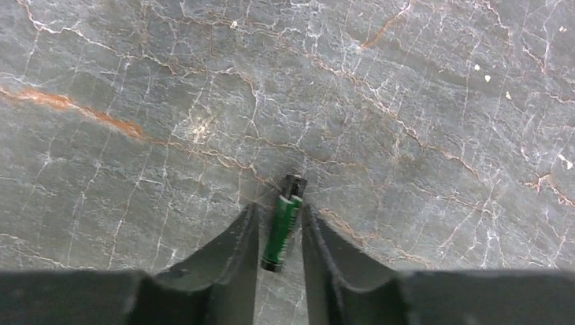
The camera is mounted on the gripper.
Along the viewing direction, how far away is the spot at pixel (357, 190) in centimetres? Format: JSON
Answer:
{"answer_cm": 15.8}
Estimate how far from the lens the spot at pixel (544, 119) is. Report lengths in centimetres. Format: JSON
Answer:
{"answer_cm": 16.7}
What distance separates the spot at pixel (422, 35) from the camera in centimetres? Format: JSON
Answer:
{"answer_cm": 16.0}
please estimate depth for the spot at pixel (478, 264)
Report lengths in centimetres. Format: JSON
Answer:
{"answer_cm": 16.4}
